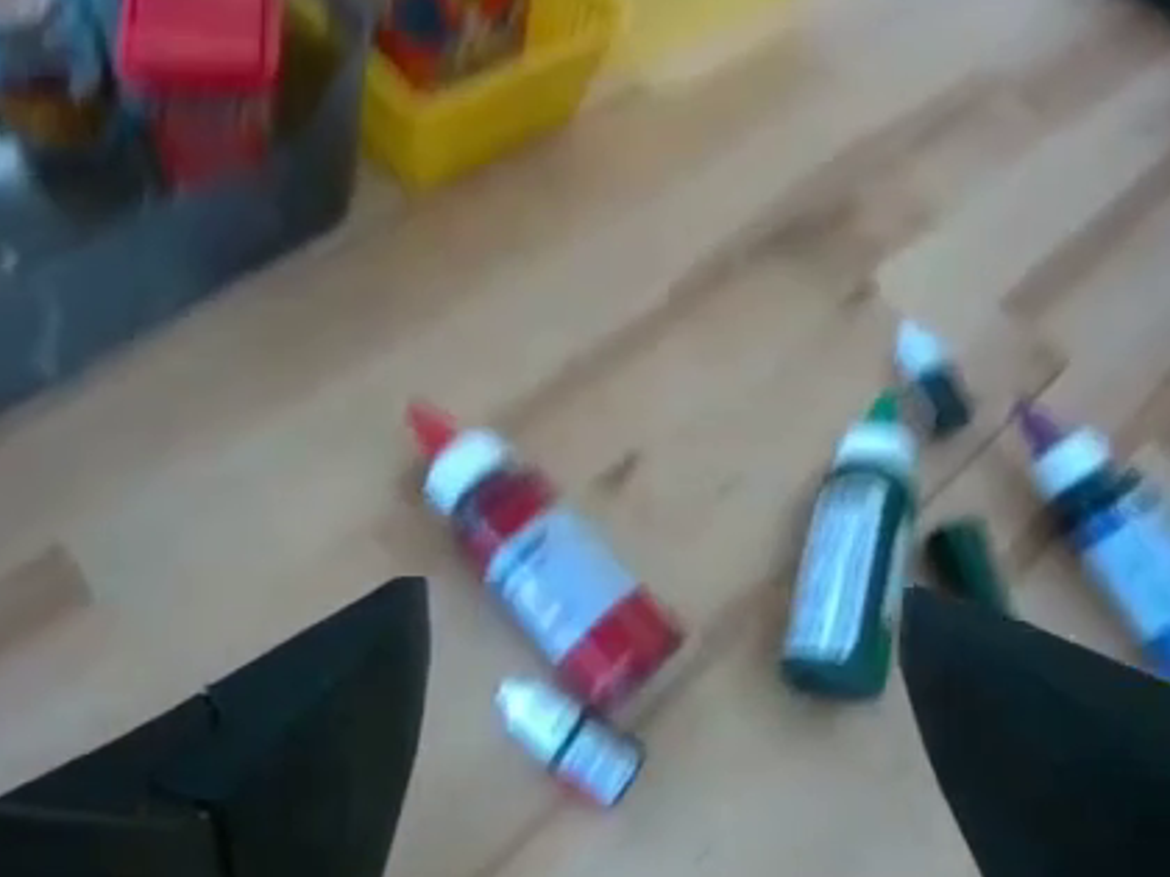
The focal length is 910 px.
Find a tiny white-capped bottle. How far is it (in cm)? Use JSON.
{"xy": [572, 741], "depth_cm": 26.7}
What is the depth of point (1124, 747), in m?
0.07
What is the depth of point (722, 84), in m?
0.44
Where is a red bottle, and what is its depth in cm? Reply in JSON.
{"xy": [547, 558], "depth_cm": 27.6}
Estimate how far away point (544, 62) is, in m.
0.35
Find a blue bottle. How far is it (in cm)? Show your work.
Pixel: (1137, 549)
Edges: (1089, 575), (1168, 508)
Span in the image = √((1168 − 1089)² + (575 − 508)²) = 104 px
Real span ≈ 3.6 cm
Depth = focal length × real span / span in the image = 910 × 3.6 / 104 = 31.5 cm
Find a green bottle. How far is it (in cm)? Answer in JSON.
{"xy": [851, 549], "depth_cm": 29.5}
